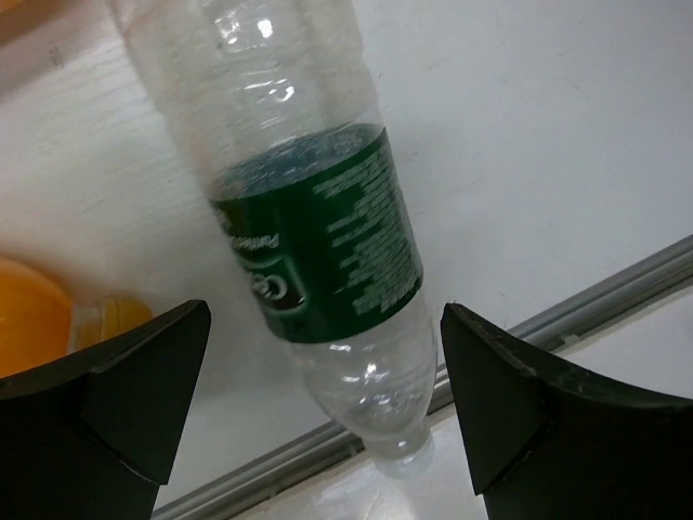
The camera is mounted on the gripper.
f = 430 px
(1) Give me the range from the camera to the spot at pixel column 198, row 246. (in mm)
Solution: Around 176 mm
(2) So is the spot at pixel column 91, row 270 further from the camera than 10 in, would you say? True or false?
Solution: False
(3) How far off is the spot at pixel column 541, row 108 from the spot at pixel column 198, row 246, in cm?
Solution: Around 16.3 cm
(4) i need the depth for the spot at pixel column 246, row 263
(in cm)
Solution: Around 13.0 cm
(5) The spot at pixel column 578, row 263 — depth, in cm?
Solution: Around 23.4 cm
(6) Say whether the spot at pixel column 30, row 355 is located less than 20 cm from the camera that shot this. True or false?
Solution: True
